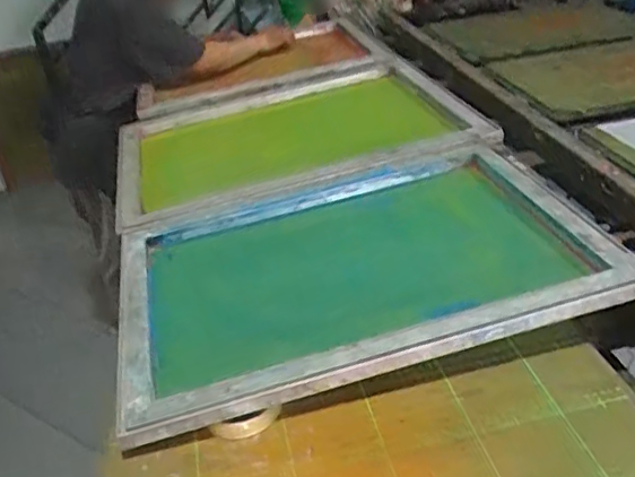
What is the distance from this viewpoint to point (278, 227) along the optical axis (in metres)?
1.091

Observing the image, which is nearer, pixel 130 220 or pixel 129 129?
pixel 130 220

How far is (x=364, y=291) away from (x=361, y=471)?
335mm

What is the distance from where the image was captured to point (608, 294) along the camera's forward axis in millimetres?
801

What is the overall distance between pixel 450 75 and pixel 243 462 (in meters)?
1.302

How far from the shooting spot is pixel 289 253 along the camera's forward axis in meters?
1.028

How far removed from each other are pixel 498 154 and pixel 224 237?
1.696 ft

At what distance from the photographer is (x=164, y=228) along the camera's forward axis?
1.088 metres

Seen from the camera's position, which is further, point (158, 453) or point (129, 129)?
point (129, 129)

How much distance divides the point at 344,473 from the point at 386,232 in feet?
1.471

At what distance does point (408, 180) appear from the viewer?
1171 mm

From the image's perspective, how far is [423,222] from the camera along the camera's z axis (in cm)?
102.4

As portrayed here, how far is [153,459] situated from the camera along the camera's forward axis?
2.369ft

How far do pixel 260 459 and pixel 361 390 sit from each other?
147 millimetres

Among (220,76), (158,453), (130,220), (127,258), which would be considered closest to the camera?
(158,453)

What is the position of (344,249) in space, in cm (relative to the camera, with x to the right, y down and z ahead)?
(4.2, 1.7, 100.9)

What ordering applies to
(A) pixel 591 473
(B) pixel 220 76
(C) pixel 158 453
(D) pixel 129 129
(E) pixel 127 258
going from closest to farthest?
(A) pixel 591 473 < (C) pixel 158 453 < (E) pixel 127 258 < (D) pixel 129 129 < (B) pixel 220 76

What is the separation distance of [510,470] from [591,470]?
8.1 centimetres

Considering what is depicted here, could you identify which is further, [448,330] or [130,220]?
[130,220]

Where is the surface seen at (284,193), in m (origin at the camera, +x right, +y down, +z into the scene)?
(-0.059, -0.078, 1.130)

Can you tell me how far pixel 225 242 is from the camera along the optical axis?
43.15 inches

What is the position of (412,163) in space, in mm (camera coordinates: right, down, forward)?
(179, -141, 1206)

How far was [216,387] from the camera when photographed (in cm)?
75.2
